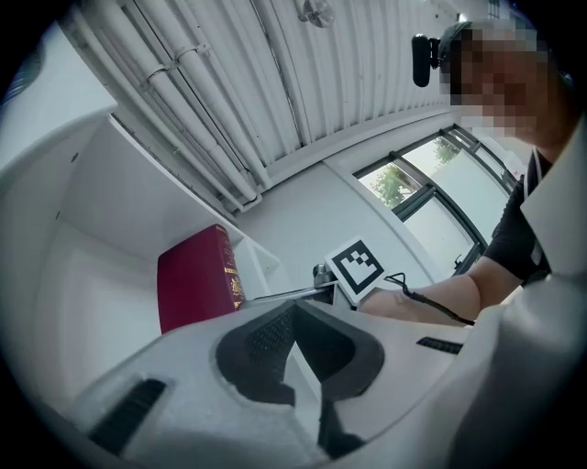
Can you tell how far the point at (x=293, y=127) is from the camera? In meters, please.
That's 1.159 m.

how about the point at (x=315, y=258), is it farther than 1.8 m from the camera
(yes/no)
no

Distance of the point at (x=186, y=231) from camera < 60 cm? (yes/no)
yes

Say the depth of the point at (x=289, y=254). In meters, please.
Approximately 1.010 m.

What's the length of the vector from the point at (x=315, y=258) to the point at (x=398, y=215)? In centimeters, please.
Roughly 97.7 cm in a straight line.

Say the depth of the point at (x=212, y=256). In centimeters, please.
Maybe 22.9 cm.

